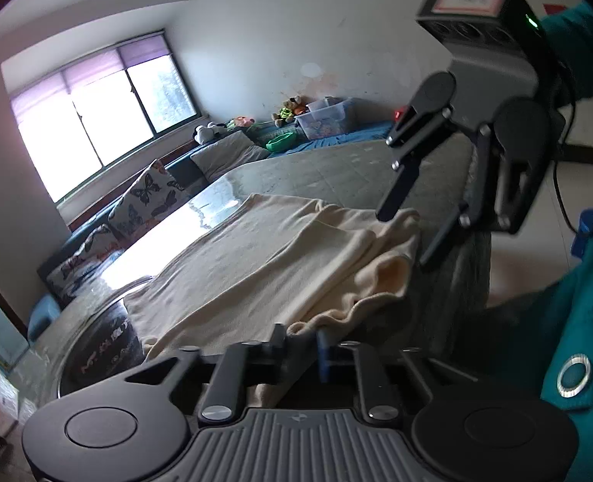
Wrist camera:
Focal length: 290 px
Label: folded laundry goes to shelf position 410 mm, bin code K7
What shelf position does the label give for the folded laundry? 410 mm
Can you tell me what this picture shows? A cream cloth lies partly folded on a shiny table between two dark grippers, with a cushioned sofa and a bright window in the background.
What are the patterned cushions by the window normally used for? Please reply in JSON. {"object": "patterned cushions", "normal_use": "leaning or resting on while sitting on a sofa"}
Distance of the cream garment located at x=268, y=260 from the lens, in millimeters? about 271 millimetres
